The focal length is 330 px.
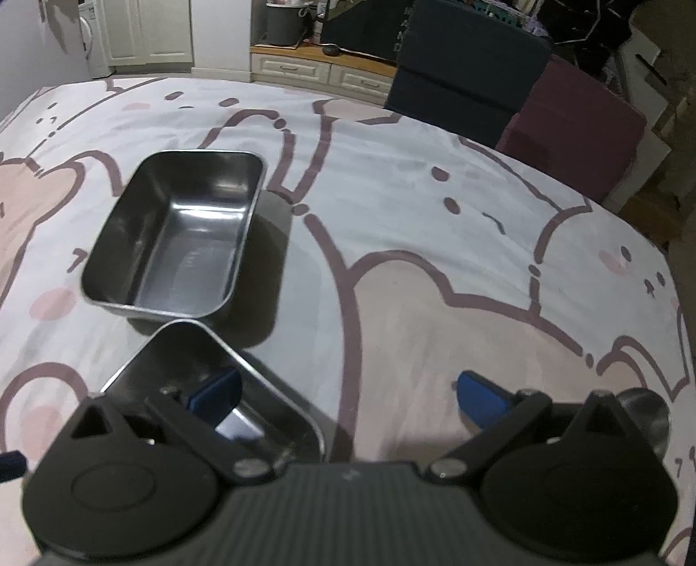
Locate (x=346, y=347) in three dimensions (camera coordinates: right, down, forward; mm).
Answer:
(-1, 42, 215)

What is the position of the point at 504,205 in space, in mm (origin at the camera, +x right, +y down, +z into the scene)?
(162, -81, 315)

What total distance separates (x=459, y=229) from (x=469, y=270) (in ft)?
0.141

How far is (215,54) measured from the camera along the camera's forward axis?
1.646m

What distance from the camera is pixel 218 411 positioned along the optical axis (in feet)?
0.342

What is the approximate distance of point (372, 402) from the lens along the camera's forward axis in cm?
19.8

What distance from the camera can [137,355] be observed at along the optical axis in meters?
0.134

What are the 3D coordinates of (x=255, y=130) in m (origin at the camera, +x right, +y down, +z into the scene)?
(-0.097, -0.160, 0.315)

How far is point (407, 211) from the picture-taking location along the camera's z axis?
0.938ft

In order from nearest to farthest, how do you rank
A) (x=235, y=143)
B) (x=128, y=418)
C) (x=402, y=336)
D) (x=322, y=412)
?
1. (x=128, y=418)
2. (x=322, y=412)
3. (x=402, y=336)
4. (x=235, y=143)

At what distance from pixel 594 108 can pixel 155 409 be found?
1.907 m

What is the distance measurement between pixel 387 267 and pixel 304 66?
75.50 inches

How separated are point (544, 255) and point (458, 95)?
767mm

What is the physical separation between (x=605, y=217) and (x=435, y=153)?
26.5 centimetres

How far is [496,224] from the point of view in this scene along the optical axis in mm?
298

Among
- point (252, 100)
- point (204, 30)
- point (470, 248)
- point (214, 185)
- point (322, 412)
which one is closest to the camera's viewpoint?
point (322, 412)

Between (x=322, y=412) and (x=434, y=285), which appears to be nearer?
(x=322, y=412)

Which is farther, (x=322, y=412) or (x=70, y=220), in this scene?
(x=70, y=220)

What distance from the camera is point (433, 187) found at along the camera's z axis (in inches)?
12.17

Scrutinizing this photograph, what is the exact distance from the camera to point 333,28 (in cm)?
149.9

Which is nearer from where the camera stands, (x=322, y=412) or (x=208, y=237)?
(x=322, y=412)

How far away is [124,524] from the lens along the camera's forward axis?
0.033m

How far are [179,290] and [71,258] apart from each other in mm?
120
